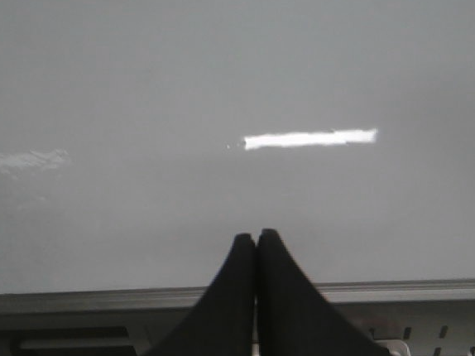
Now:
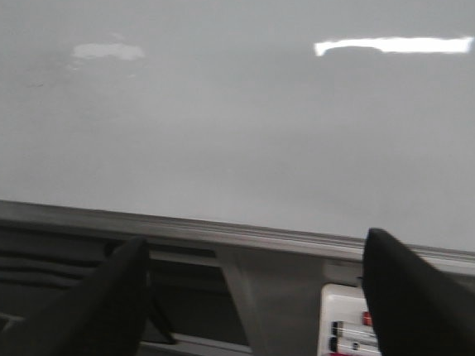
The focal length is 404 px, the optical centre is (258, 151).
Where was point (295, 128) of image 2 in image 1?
[189, 195]
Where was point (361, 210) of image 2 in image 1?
hidden
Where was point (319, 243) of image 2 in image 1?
hidden
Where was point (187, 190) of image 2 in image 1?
[95, 262]
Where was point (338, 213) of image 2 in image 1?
hidden
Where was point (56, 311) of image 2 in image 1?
on the gripper
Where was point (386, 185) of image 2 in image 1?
hidden
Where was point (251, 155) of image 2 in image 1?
[153, 222]
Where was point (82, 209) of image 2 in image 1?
out of view
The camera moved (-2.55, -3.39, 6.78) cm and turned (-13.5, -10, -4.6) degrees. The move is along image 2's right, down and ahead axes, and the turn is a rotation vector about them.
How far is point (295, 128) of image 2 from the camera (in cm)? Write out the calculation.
Same point in image 1: (189, 195)
Lens distortion: small
With the camera's turn undone = (189, 195) rotated by (13.5, 10, 4.6) degrees = (261, 96)
Parallax in x = 261 - 295 = -34 px
Pixels from centre = 261 - 258 = 3 px
Depth = (focal length * move right - pixels from centre * move ahead) / parallax = (404 * (-2.55) - 3 * 6.78) / (-34) = (-1030.2 - 20.34) / (-34) = -1050.54 / (-34) = 30.9 cm
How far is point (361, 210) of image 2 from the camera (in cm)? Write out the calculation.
Same point in image 1: hidden, so can't triangulate
Estimated depth: about 31.3 cm
